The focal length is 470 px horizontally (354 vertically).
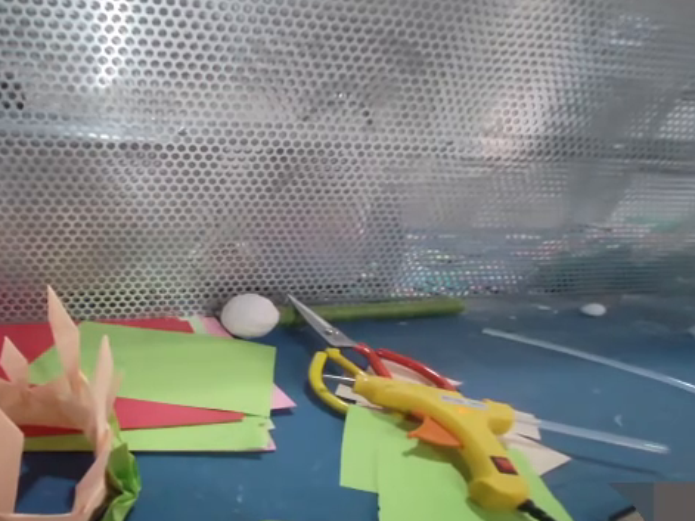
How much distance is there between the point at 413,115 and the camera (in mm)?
629

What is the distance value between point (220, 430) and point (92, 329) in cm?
22.8

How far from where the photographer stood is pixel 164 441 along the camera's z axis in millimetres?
270

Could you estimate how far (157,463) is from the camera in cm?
25.6

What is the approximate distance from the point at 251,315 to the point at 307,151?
0.269m

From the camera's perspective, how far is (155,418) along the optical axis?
29.5 centimetres

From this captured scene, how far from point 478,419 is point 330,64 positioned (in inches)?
18.96

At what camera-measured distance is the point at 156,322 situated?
47.1 centimetres

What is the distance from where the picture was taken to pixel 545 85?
2.181ft

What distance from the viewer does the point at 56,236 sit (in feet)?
1.576

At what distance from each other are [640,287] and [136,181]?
806 mm

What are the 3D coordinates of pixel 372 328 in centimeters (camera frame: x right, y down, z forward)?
(2.7, 10.4, 57.4)

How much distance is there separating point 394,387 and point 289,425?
0.085 metres

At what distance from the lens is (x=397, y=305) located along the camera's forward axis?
24.31 inches

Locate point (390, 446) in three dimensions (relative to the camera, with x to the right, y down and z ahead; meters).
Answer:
(0.029, 0.166, 0.330)

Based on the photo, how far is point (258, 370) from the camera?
1.322 ft

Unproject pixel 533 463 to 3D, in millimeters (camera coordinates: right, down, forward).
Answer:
(115, 176, 348)
